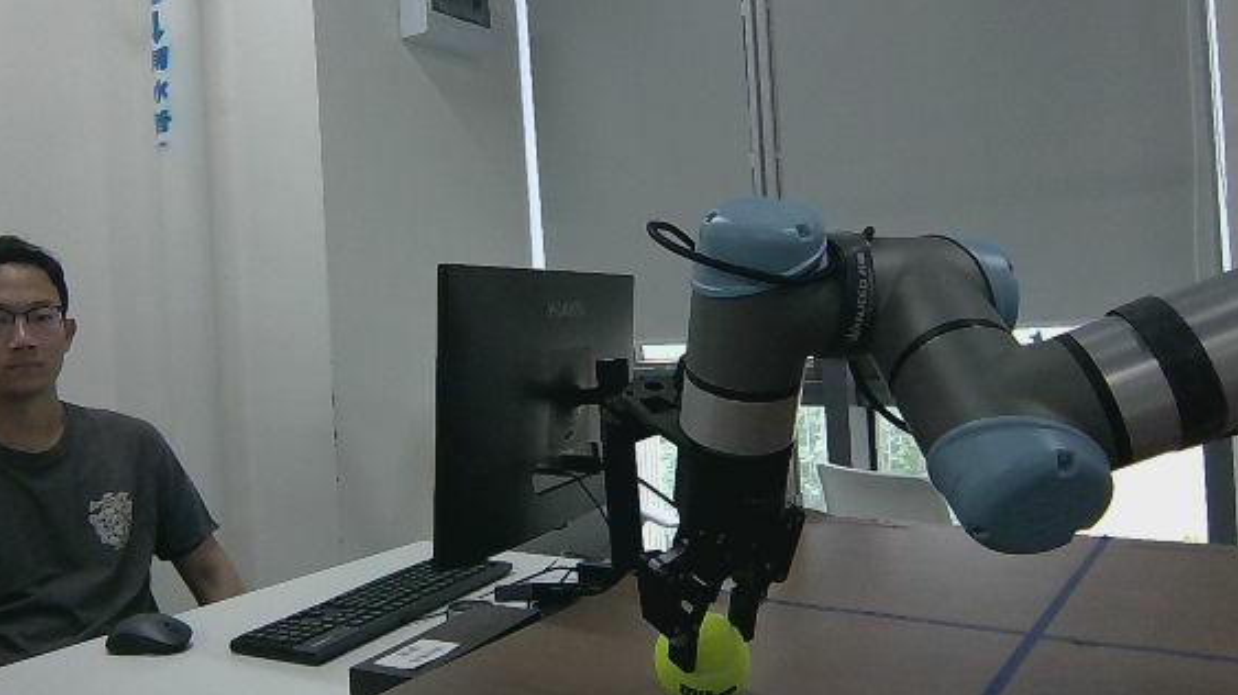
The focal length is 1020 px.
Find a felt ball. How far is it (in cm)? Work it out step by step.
Position in the image: (720, 676)
Opposite edges: (660, 684), (746, 644)
Size in pixels = √((746 − 660)² + (684 − 644)²) = 95 px
Physical size ≈ 6.7 cm
Distance = focal length × physical size / size in pixels = 1020 × 6.7 / 95 = 71.9 cm
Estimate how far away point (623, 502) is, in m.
1.203
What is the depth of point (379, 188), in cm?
246.6
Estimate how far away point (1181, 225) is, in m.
2.123
